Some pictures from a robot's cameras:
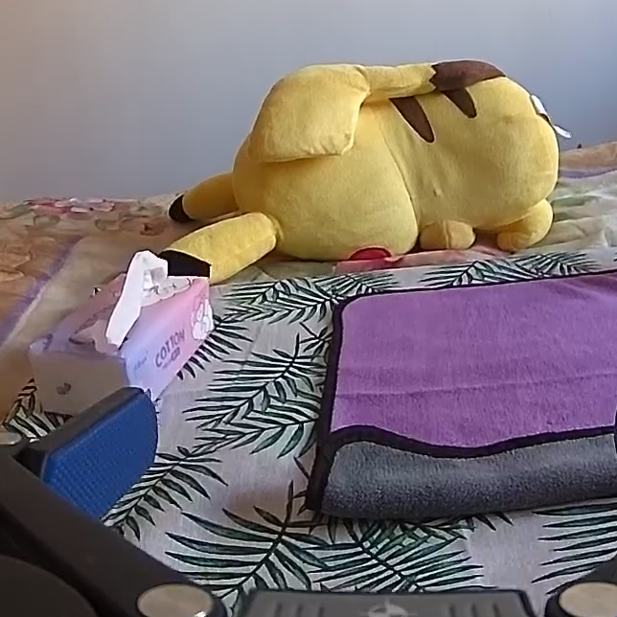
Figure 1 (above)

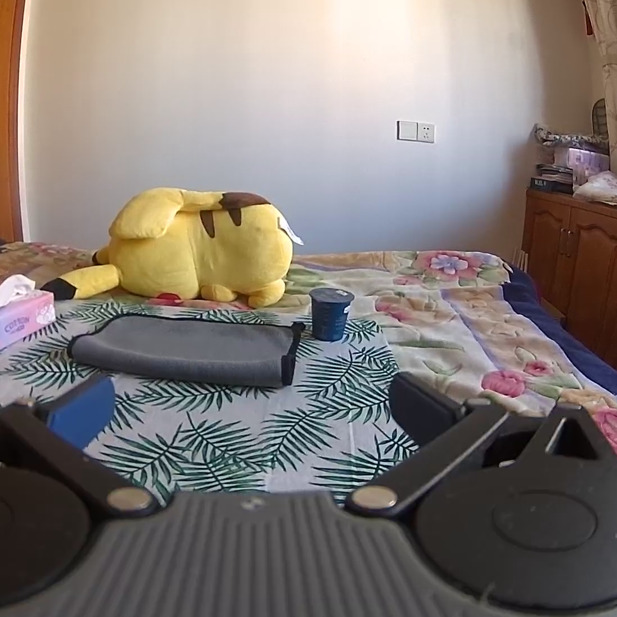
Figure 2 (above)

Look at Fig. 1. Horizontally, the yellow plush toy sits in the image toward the right.
